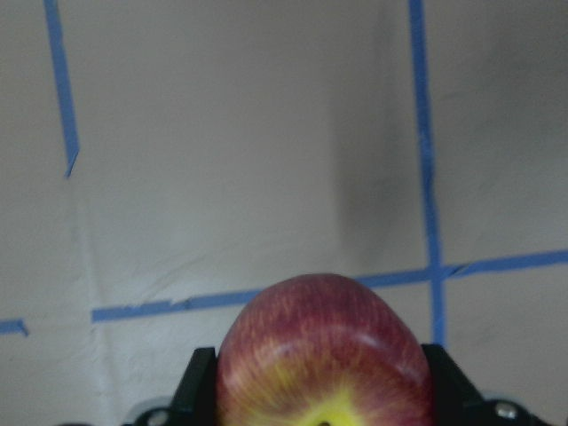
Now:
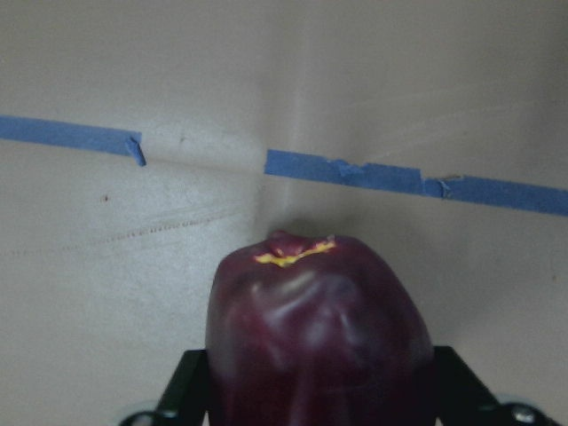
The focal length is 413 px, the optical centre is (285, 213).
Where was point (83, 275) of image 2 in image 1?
[8, 406]
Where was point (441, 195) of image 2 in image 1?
[184, 312]
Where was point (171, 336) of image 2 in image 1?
out of view
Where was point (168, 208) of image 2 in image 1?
[45, 355]
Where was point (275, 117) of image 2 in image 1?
[89, 294]
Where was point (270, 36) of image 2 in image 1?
[75, 256]
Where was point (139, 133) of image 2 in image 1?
[22, 319]
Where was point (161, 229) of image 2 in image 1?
[44, 368]
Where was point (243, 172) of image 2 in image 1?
[80, 326]
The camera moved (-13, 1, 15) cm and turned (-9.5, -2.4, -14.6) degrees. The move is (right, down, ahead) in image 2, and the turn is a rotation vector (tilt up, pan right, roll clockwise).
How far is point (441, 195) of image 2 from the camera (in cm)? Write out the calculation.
In image 1: (184, 312)
Lens distortion: small
Without the rotation = (184, 312) rotated by (9.5, 2.4, 14.6) degrees = (191, 216)
Disparity in x = 191 - 441 = -250 px
Pixels from centre = 191 - 285 = -94 px
Depth = (focal length × move right - pixels from centre × move ahead) / disparity = (413 × (-13) - (-94) × 15) / (-250) = (-5369 - (-1410)) / (-250) = -3959 / (-250) = 15.8 cm
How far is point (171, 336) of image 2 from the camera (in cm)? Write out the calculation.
In image 1: out of view, so can't triangulate
Estimated depth ≈ 18.5 cm
